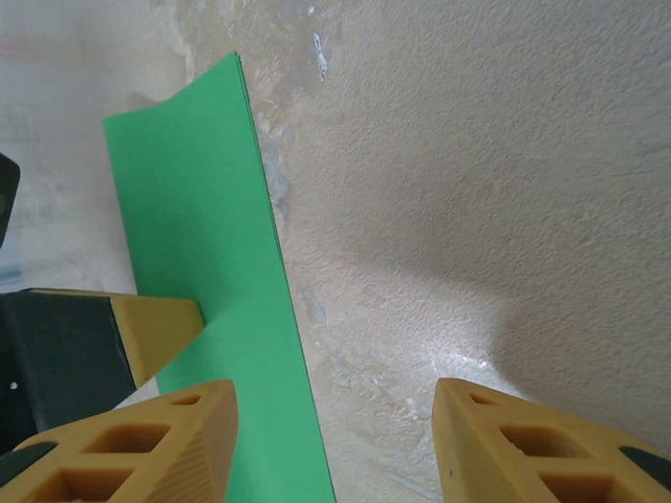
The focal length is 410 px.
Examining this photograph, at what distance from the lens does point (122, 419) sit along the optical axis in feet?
0.237

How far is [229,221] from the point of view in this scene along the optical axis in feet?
0.532

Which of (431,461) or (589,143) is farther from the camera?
(431,461)

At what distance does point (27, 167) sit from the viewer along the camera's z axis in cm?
38.0

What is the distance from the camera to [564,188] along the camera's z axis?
0.079 metres

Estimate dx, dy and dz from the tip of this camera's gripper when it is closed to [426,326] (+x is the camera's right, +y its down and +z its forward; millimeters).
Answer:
(24, -13, 16)

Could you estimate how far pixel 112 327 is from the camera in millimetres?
152

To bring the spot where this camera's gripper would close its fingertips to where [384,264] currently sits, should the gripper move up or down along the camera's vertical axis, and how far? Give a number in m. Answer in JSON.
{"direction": "up", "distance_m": 0.030}

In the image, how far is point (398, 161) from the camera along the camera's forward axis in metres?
0.103

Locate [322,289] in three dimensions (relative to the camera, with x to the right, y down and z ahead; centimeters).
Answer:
(-0.3, 1.3, 13.4)

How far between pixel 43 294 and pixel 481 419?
151mm

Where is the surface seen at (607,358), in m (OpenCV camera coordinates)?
(0.054, 0.022, 0.081)

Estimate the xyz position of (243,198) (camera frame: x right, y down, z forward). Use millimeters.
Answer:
(-33, -19, 152)

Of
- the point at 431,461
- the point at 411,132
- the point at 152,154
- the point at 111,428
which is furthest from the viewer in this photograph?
the point at 152,154

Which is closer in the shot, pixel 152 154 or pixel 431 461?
pixel 431 461

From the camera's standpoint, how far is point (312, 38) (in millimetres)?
113

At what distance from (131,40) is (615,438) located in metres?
0.219

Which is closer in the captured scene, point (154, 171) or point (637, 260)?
point (637, 260)

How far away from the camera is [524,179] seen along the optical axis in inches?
3.30

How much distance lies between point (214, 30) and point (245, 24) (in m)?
0.018

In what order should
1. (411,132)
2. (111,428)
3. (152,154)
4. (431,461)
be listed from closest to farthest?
(111,428), (411,132), (431,461), (152,154)

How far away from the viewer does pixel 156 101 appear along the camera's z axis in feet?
0.593

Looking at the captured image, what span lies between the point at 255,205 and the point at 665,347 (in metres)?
0.120

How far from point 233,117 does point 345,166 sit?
5.4 centimetres

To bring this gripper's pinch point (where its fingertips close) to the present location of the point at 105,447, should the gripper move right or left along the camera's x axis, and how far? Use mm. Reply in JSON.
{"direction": "left", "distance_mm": 39}

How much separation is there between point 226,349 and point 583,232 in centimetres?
15.3

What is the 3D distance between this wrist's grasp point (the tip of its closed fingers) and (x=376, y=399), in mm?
40
